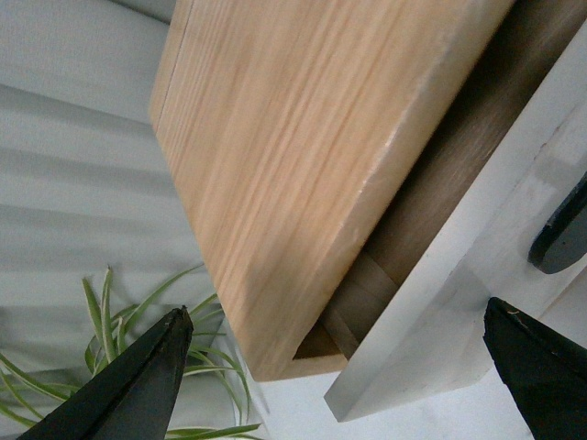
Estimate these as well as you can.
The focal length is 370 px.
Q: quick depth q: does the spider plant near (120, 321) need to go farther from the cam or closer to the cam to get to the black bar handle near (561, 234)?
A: Closer
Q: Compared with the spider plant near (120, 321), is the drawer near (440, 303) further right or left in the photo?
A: Right
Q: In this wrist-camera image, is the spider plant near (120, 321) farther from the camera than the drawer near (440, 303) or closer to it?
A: Farther
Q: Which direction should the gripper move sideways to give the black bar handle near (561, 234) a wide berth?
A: Left
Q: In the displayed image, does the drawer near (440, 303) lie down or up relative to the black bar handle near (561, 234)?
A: Down
